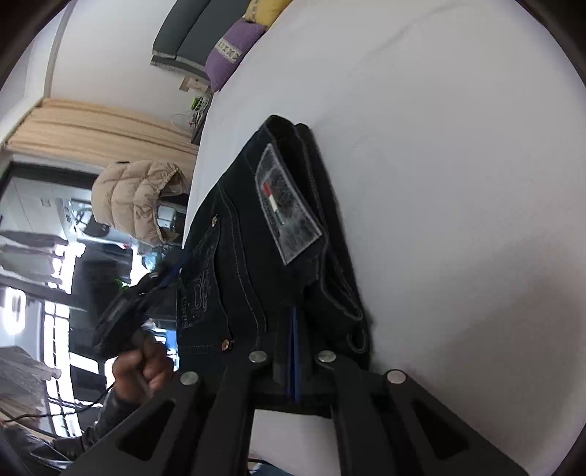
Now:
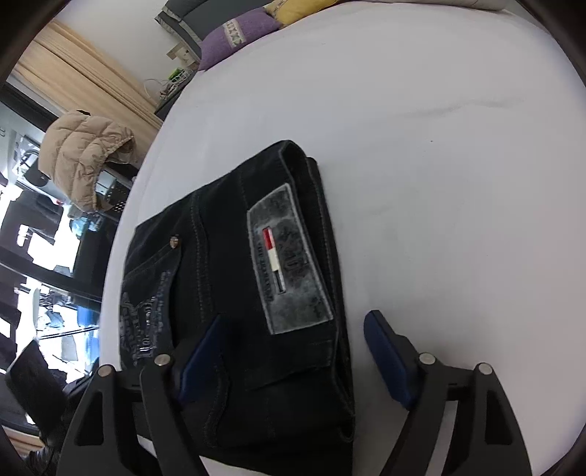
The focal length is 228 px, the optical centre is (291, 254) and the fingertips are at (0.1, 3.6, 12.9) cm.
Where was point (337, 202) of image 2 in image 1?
[327, 149]
